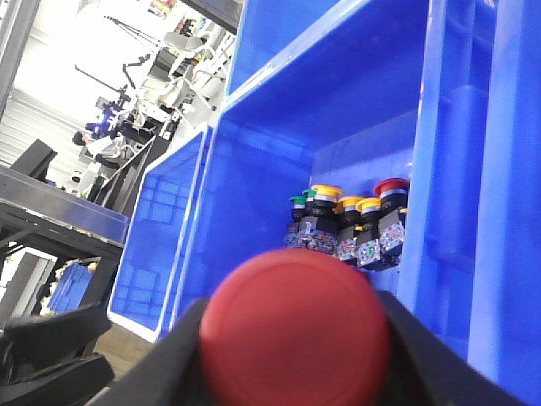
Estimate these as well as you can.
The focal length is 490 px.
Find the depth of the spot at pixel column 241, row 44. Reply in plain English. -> The depth is 704mm.
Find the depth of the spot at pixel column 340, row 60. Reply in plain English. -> The depth is 481mm.
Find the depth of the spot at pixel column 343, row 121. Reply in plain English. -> The depth is 619mm.
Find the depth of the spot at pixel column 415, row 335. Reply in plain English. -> The depth is 90mm.
